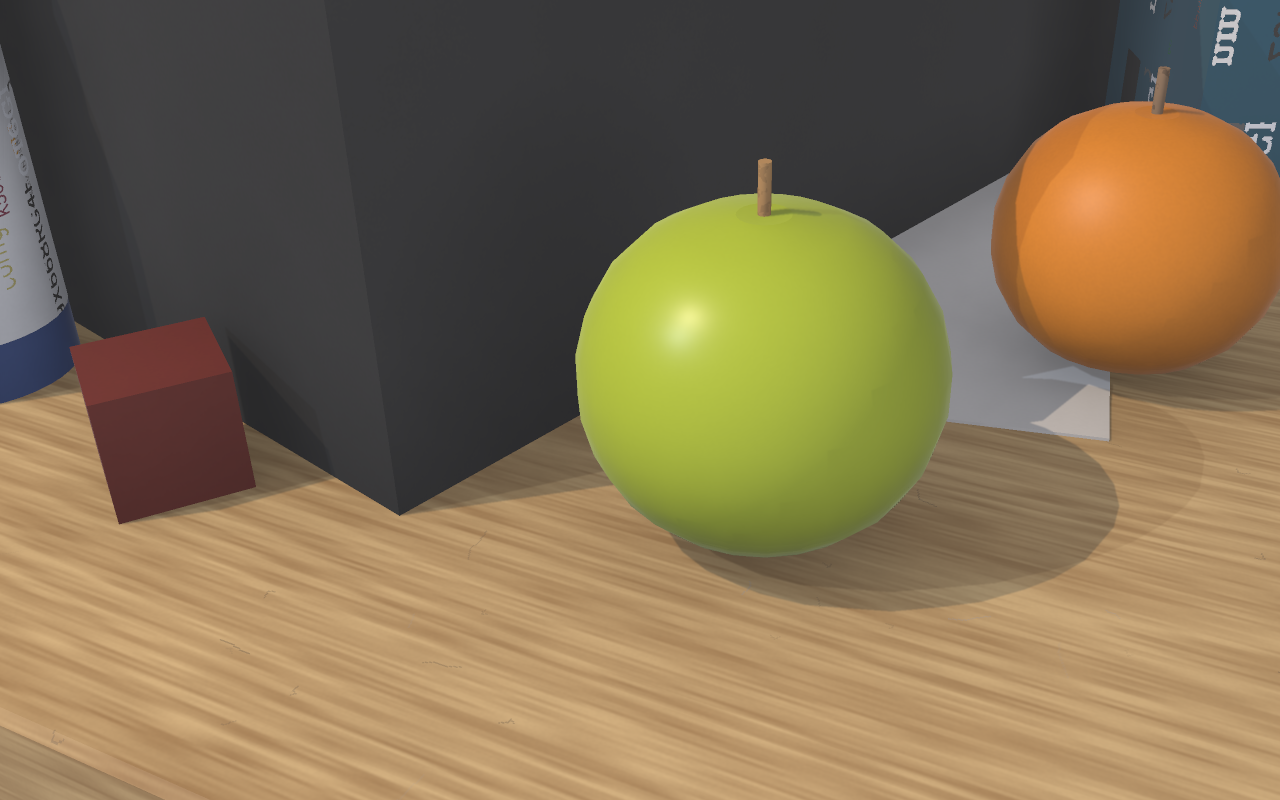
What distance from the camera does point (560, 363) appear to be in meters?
0.308

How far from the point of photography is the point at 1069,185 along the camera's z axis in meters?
0.298

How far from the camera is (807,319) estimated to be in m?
0.231

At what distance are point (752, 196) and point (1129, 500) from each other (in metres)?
0.102

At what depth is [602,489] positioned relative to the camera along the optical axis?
11.51 inches

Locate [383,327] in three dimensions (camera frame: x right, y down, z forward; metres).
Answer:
(-0.050, -0.014, 0.266)

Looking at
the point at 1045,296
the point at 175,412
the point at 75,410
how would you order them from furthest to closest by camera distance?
the point at 75,410 → the point at 1045,296 → the point at 175,412

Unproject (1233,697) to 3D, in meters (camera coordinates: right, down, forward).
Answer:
(0.101, 0.051, 0.232)

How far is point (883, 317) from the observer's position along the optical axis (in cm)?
23.6

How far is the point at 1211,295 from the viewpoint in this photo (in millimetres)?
292

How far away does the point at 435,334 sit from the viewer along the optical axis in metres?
0.277

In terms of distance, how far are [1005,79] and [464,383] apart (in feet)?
0.723

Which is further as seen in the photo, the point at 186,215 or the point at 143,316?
the point at 143,316

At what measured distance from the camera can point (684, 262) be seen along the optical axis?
0.792ft

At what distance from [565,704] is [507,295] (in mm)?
93

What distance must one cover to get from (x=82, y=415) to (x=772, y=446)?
183 millimetres

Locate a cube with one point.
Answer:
(164, 418)

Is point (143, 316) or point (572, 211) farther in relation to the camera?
point (143, 316)
